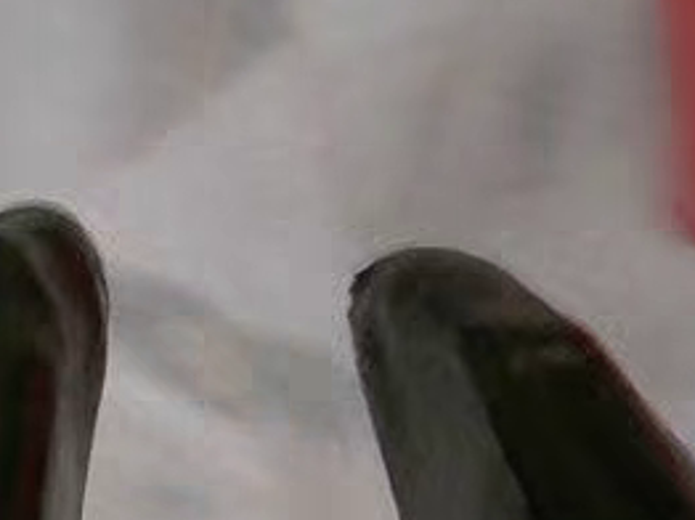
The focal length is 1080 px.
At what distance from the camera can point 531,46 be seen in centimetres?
86.9

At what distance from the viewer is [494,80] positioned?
872mm

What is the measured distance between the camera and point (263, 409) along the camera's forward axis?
855mm

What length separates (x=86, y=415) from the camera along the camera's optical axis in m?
0.08

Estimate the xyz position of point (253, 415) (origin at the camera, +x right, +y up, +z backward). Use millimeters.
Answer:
(-78, -126, -858)

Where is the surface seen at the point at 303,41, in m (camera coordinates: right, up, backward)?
(-0.041, 0.190, -0.936)

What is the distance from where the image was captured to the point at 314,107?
3.007 feet

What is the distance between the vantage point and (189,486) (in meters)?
0.86

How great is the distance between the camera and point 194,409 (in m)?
0.88

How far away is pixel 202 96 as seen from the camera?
3.172 ft

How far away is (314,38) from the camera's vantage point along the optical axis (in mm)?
934

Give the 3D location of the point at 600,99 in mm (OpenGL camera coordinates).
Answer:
(189, 122, -848)
